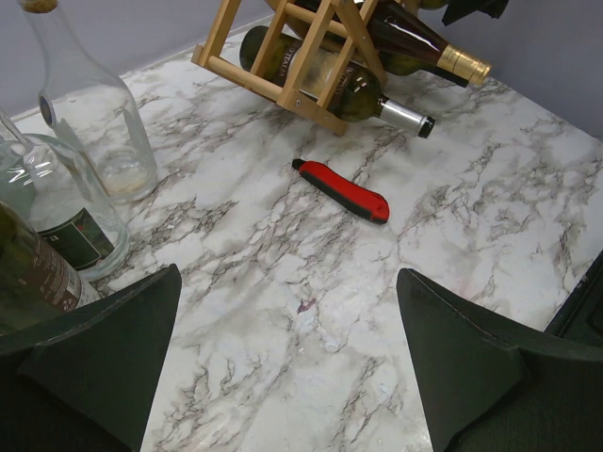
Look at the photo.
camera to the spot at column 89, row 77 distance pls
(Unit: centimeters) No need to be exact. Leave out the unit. 36
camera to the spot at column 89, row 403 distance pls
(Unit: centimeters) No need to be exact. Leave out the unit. 9
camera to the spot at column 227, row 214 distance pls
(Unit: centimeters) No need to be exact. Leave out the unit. 49
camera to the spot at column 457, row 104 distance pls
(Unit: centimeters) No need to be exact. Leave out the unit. 65
